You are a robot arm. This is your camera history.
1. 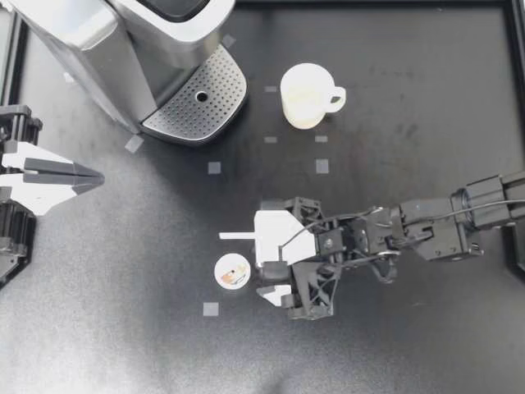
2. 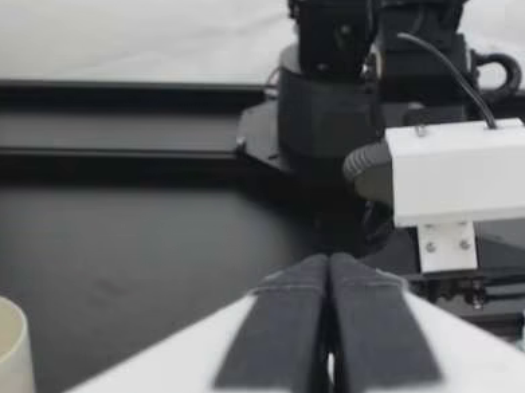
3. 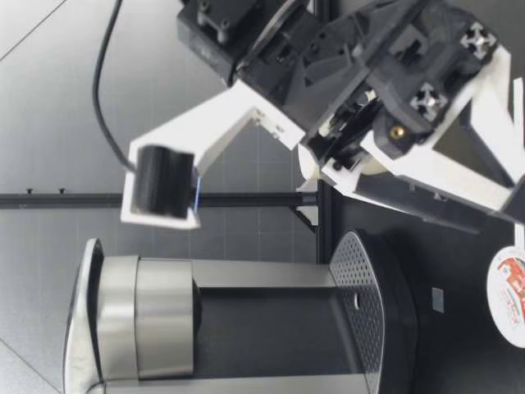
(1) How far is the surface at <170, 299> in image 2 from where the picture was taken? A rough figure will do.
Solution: around 59 cm
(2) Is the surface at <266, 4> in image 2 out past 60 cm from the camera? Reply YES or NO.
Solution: YES
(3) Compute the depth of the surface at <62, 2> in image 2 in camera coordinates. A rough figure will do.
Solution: around 89 cm
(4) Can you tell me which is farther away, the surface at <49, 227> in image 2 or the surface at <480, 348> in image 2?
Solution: the surface at <49, 227> in image 2
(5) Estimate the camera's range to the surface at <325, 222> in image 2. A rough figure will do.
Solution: around 67 cm
